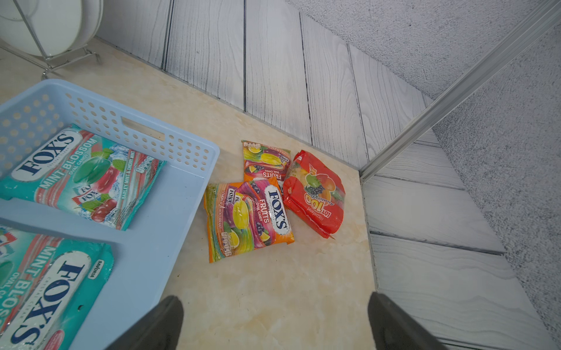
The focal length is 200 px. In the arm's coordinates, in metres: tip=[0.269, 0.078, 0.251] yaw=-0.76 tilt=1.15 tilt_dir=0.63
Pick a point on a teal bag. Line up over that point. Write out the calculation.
Teal bag: pixel (55, 271)
Where the gripper would land: (211, 329)
Offset right in the picture: about -0.187 m
Offset up in the picture: about 0.044 m
Picture right, in the arm's axes = (cos(yaw), sin(yaw)) = (cos(-0.76), sin(-0.76)) = (0.725, -0.689)
Picture up, in the arm's axes = (-sin(yaw), cos(yaw)) = (0.689, 0.725)
Move = offset right * picture right + offset up * picture up = -0.187 * (0.725, -0.689) + 0.044 * (0.689, 0.725) = (-0.105, 0.161) m
Target = tip + move = (0.269, 0.078) + (-0.105, 0.161) = (0.164, 0.239) m
Length of the move = sqrt((-0.105)^2 + 0.161^2) = 0.192 m
Lined up already (within 0.02 m)? 0.192 >= 0.02, so no
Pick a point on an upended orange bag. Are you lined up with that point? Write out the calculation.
Upended orange bag: pixel (314, 191)
Where the gripper would land: (211, 329)
Offset right in the picture: about 0.158 m
Offset up in the picture: about 0.227 m
Picture right, in the arm's axes = (cos(yaw), sin(yaw)) = (cos(-0.76), sin(-0.76)) = (0.725, -0.689)
Picture up, in the arm's axes = (-sin(yaw), cos(yaw)) = (0.689, 0.725)
Move = offset right * picture right + offset up * picture up = 0.158 * (0.725, -0.689) + 0.227 * (0.689, 0.725) = (0.271, 0.056) m
Target = tip + move = (0.269, 0.078) + (0.271, 0.056) = (0.540, 0.134) m
Length of the move = sqrt(0.271^2 + 0.056^2) = 0.277 m
Lined up (within 0.02 m)? 0.277 >= 0.02, so no
